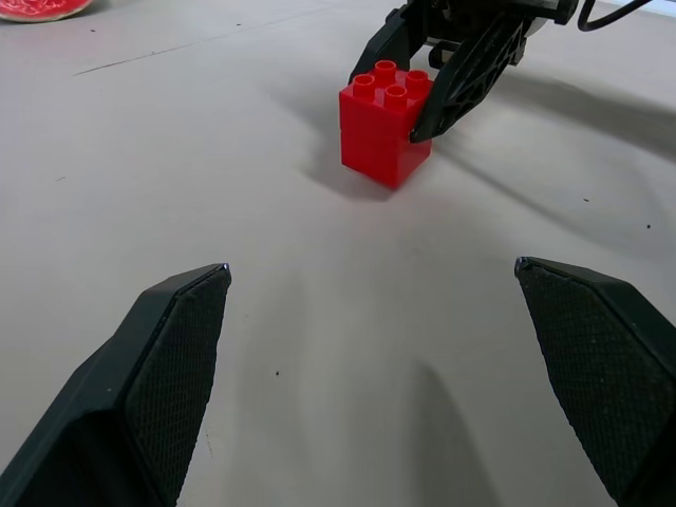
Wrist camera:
I need to know: is point (650, 222) over 0.35 meters from the camera? Write 1 for yes and 0 for no.
0

Range to point (175, 424)?
0.07 meters

point (442, 275) further than 0.071 meters from cam
Write 1 for yes and 0 for no.
1

